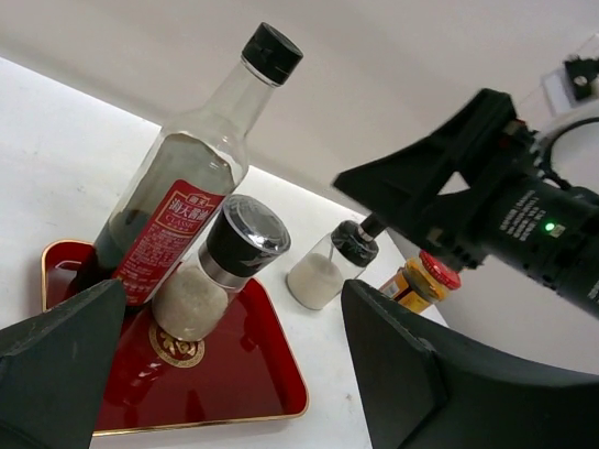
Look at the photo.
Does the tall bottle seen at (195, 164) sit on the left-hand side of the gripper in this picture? yes
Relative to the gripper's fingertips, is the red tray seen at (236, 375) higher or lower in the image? lower
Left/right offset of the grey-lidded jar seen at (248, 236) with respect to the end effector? 0.8 cm right
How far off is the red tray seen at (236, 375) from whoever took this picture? 39.4 cm
